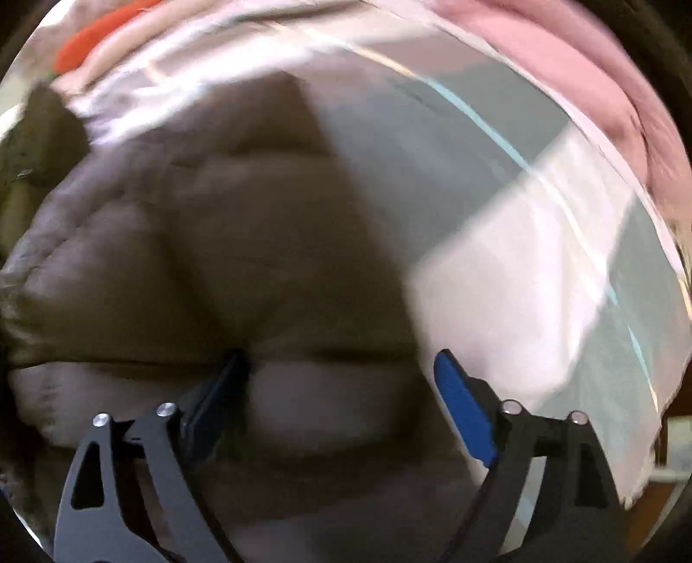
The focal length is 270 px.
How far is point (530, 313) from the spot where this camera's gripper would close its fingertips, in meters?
0.16

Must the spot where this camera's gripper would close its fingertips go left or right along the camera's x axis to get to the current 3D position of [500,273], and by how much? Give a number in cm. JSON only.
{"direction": "right", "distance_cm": 12.3}

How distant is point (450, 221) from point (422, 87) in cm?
20.8

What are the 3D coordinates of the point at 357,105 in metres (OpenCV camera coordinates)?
(0.016, -0.187, 0.237)

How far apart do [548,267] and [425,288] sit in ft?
0.43

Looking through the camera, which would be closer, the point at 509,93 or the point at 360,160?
the point at 360,160

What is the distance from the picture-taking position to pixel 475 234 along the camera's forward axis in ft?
0.63

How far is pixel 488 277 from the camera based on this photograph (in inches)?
7.15

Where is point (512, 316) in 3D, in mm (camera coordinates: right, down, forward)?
(130, 24, 173)

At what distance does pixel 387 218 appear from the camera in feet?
0.62

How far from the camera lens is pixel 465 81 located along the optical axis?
275 millimetres

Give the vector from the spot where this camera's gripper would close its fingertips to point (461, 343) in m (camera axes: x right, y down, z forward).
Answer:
(0.080, 0.004, 0.036)

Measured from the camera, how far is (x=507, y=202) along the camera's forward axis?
8.11 inches

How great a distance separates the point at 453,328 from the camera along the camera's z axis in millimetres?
169

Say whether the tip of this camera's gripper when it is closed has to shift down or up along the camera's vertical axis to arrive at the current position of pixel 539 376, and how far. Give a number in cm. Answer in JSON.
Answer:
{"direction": "down", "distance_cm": 3.7}

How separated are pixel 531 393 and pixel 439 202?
0.561ft

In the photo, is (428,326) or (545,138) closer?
(428,326)

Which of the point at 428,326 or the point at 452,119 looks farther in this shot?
the point at 452,119

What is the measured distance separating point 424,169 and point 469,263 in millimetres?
91

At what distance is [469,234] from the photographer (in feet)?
0.63

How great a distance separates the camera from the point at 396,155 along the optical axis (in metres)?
0.21

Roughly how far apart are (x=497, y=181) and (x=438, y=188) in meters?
0.07

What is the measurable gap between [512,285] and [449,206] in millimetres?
81

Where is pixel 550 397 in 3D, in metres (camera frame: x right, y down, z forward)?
(0.171, 0.093, 0.155)

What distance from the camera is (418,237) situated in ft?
0.62
